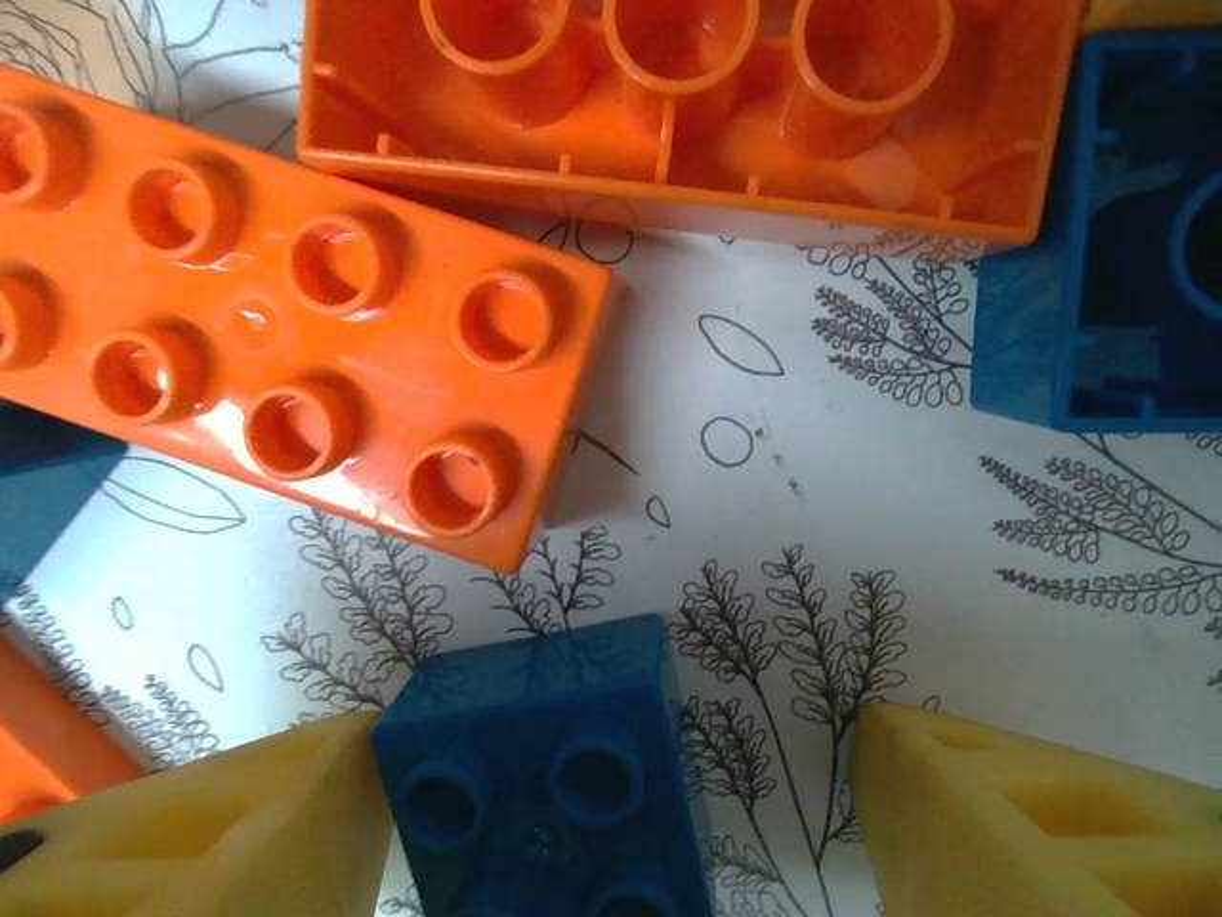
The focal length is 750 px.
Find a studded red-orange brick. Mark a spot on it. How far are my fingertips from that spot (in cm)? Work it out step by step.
Where the fingertips would meet: pixel (626, 742), depth ≈ 9.3 cm
Studded red-orange brick: pixel (287, 325), depth ≈ 7.1 cm
Ahead = object depth - fingertip depth = 7.1 - 9.3 = -2.2 cm
Right of the fingertips ≈ -3.3 cm
Down from the fingertips ≈ -4.8 cm
Straight-line distance = sqrt(ahead^2 + right^2 + down^2) = sqrt((-2.2)^2 + (-3.3)^2 + (-4.8)^2) = 6.2 cm
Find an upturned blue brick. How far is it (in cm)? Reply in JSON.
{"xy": [1117, 247], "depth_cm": 6.6}
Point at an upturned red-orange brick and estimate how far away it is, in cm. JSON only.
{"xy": [688, 96], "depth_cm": 6.4}
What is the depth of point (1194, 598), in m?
0.087
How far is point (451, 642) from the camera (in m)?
0.095
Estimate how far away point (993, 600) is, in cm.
8.9
